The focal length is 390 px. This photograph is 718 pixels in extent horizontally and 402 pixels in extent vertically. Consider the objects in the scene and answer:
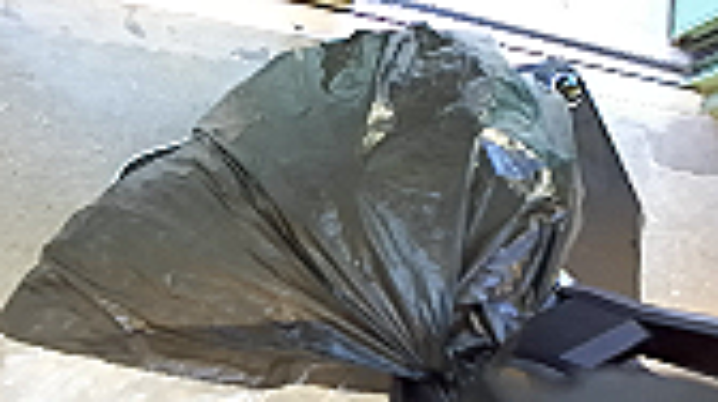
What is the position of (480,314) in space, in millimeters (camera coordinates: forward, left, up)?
(129, -41, -38)

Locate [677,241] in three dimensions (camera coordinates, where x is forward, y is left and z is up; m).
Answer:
(0.916, -0.755, -0.096)

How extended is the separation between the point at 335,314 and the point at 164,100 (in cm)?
69.2

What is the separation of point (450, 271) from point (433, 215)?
20 millimetres

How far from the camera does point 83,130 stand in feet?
2.113

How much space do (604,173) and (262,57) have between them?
2.116 feet

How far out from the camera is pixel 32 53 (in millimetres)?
641

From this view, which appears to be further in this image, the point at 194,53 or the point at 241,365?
the point at 194,53

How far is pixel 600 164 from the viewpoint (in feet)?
1.912

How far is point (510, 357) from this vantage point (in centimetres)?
12.6

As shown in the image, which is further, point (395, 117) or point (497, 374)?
point (395, 117)

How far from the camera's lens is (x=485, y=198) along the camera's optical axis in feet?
0.471

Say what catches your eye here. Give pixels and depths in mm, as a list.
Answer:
- black trash bag (309, 215): 144 mm

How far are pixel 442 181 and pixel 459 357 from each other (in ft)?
0.199

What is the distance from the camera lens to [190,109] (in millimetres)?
718

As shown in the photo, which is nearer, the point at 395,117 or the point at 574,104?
the point at 395,117

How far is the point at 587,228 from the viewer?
0.549m

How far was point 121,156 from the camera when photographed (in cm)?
66.4
